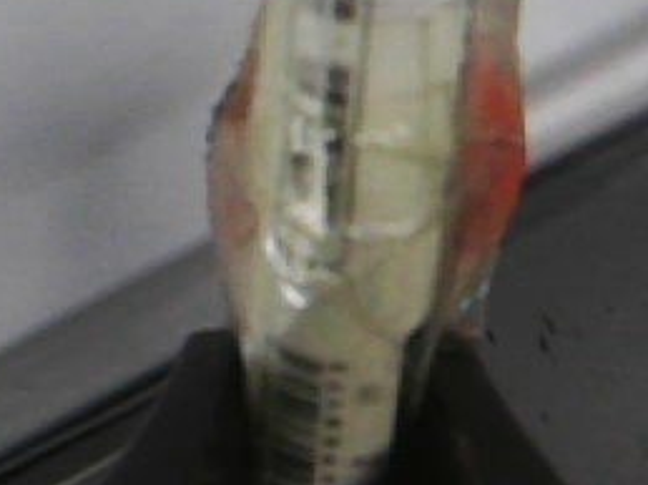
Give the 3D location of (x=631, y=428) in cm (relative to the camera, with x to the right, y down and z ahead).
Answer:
(24.5, 14.5, 101.7)

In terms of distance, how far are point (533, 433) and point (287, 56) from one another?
97.0 centimetres

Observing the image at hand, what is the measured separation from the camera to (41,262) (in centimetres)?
20.3

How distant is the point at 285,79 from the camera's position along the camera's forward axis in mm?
90

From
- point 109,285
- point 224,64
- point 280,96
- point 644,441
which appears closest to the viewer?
point 280,96

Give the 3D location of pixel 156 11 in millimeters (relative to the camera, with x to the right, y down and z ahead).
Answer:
(-24, -33, 176)

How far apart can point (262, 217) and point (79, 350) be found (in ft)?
0.416

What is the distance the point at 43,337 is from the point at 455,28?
0.142m

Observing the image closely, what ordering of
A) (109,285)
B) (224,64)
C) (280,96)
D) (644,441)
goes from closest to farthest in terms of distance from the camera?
(280,96)
(224,64)
(109,285)
(644,441)

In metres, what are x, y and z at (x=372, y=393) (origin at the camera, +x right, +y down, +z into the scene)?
(0.004, 0.012, 0.101)

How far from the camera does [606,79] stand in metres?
0.213

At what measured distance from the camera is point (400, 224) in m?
0.094

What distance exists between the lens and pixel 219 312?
219 millimetres

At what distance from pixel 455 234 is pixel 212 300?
0.401 ft

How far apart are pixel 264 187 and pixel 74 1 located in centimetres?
8.5

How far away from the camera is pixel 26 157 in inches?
7.38

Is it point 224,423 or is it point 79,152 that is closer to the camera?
point 224,423

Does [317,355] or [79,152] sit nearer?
[317,355]

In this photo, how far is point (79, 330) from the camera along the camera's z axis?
0.215m

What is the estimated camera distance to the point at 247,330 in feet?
0.339

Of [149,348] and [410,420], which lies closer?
[410,420]

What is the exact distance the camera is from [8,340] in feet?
0.699
